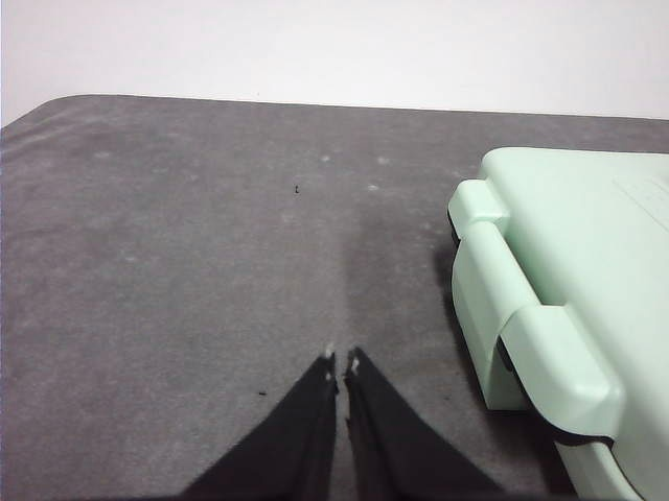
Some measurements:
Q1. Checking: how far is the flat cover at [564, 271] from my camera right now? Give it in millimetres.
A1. Approximately 216 millimetres.

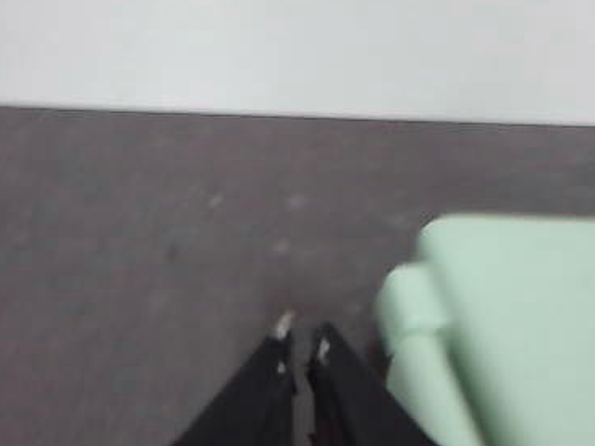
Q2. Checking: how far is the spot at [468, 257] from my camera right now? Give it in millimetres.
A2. Approximately 353 millimetres.

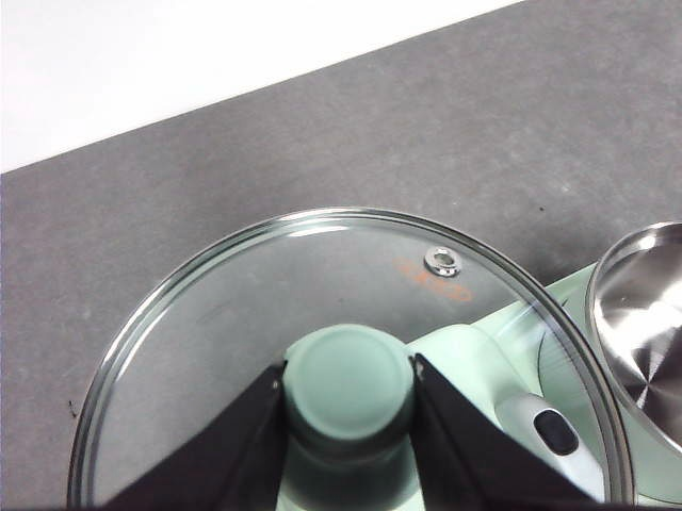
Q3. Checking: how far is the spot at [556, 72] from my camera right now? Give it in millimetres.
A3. Approximately 585 millimetres.

